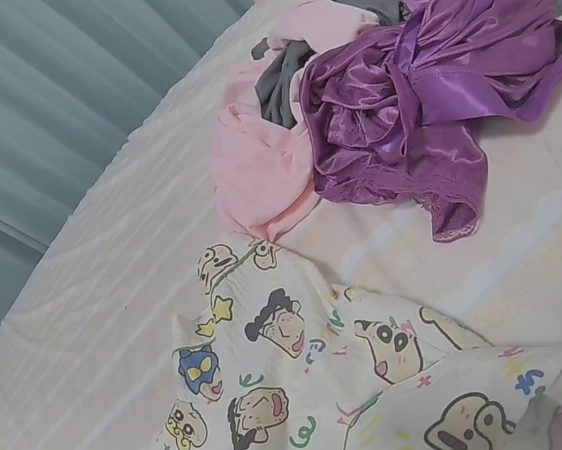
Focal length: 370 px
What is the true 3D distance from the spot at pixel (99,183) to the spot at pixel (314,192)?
Approximately 953 millimetres

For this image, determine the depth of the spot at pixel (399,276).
Approximately 227 millimetres

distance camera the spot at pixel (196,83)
Approximately 886 millimetres

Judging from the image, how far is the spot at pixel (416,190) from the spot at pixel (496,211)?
Approximately 51 millimetres

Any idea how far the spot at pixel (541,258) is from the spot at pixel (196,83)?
Approximately 868 millimetres

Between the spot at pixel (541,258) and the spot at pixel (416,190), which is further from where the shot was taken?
The spot at pixel (416,190)

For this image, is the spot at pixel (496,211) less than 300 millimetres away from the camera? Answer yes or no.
Yes

